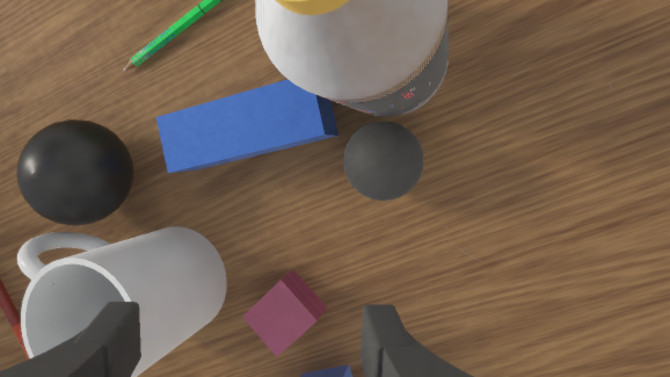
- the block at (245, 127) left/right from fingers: Left: 1.4cm
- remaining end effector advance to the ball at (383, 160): 10.8cm
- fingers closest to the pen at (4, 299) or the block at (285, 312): The block
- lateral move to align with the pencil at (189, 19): Left: 5.3cm
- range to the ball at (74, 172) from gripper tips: 18.4cm
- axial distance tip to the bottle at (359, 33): 1.4cm
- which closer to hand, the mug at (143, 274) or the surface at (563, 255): The mug at (143, 274)
